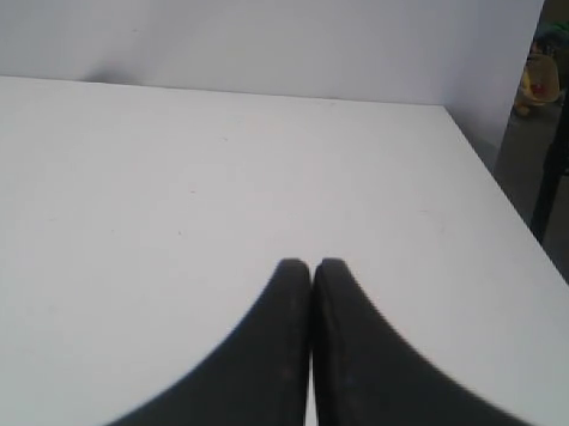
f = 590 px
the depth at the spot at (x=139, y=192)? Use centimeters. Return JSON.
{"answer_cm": 51.4}
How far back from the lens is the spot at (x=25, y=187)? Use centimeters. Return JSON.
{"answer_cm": 50.6}
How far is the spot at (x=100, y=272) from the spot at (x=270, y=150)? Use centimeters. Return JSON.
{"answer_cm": 23.6}
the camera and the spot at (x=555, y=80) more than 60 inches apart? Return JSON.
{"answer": true}
